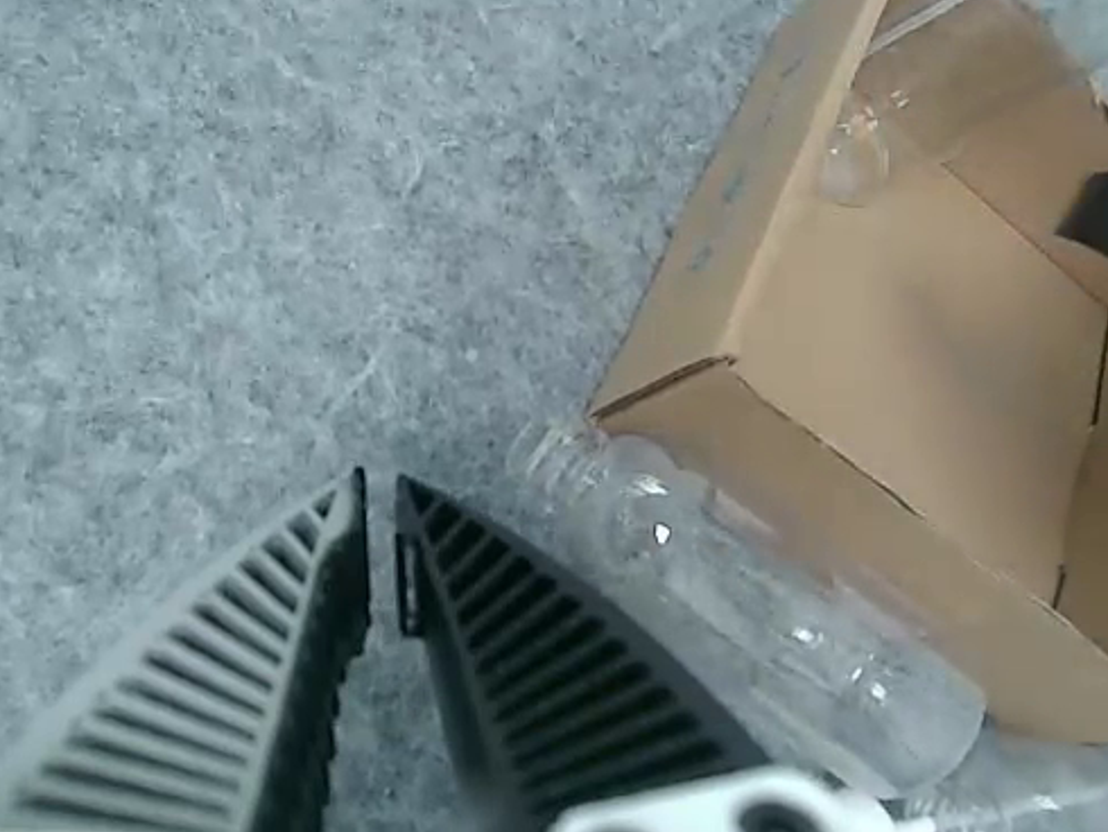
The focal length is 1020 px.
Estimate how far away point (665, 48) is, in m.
0.290
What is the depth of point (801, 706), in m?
0.215
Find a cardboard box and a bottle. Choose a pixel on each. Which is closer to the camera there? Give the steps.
Cardboard box: at (962, 408), depth ≈ 31.7 cm
Bottle: at (826, 679), depth ≈ 22.2 cm
Compare the depths: 22.2 < 31.7
Closer: bottle
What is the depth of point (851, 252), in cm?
31.9
